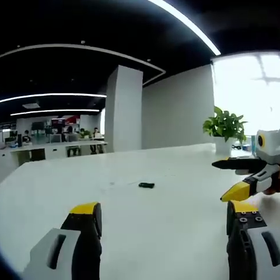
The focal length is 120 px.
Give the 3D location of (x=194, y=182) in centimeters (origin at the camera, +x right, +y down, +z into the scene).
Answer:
(15.3, 12.3, 31.7)

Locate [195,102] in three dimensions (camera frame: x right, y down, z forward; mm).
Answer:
(1190, -842, 2458)

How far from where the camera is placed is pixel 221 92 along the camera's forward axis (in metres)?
1.990

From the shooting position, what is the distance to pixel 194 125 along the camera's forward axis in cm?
250.0

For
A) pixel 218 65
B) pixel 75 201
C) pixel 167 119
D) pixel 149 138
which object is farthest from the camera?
pixel 149 138

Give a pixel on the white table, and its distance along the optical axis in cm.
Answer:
(145, 232), 14.4 cm

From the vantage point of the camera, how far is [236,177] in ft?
1.003

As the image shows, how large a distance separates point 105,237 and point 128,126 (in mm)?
2634

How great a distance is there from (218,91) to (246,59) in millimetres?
1056

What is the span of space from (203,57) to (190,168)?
2900 millimetres

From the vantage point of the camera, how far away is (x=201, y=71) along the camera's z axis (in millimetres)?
2256

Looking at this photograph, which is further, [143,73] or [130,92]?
[143,73]

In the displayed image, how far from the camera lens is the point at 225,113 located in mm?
792

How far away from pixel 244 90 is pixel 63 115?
6343 mm

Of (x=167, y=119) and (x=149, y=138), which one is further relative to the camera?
(x=149, y=138)

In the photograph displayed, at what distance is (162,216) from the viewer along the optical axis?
182 mm

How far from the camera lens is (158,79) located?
133.50 inches

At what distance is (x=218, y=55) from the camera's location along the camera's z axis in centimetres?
176.7

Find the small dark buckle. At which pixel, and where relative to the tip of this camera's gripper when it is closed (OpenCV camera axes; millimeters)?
[147,185], offset (-2, 65, 194)
